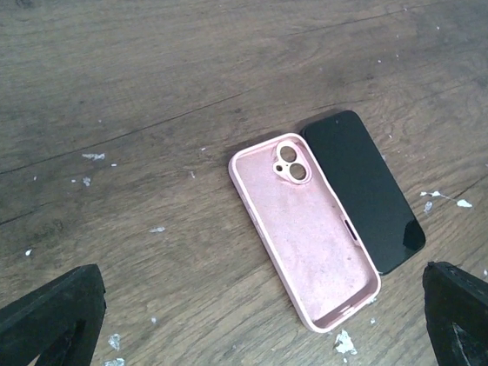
- how long is the pink phone case at pixel [319, 256]
Roughly is fine.
- about 15 centimeters
